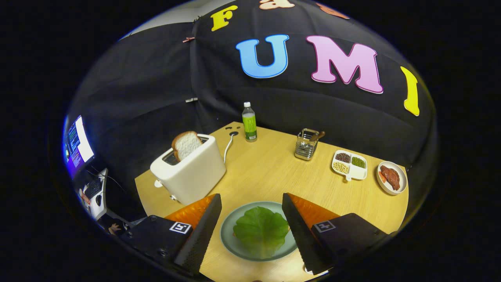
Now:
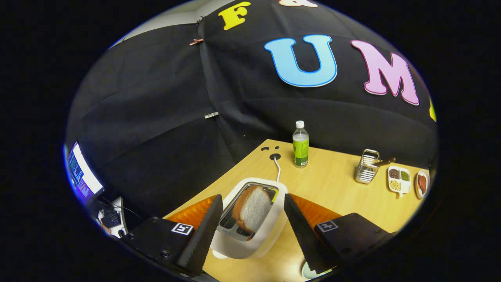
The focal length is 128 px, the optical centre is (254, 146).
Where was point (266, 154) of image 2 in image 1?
[227, 132]
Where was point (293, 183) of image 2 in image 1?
[239, 152]
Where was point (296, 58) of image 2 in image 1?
[257, 55]
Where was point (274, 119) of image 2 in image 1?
[238, 104]
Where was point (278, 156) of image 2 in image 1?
[236, 133]
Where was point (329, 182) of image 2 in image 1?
[268, 153]
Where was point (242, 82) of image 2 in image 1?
[217, 73]
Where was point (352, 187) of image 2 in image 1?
[290, 161]
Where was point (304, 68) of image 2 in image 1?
[261, 63]
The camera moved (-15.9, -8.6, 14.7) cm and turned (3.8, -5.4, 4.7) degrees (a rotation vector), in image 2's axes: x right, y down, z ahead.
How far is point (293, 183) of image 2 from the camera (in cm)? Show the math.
Same point in image 1: (239, 152)
Lens distortion: too large to triangulate
Depth by eye ≈ 44.0 cm
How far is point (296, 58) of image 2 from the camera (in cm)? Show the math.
Same point in image 1: (257, 55)
Lens distortion: too large to triangulate
Depth by eye ≈ 41.3 cm
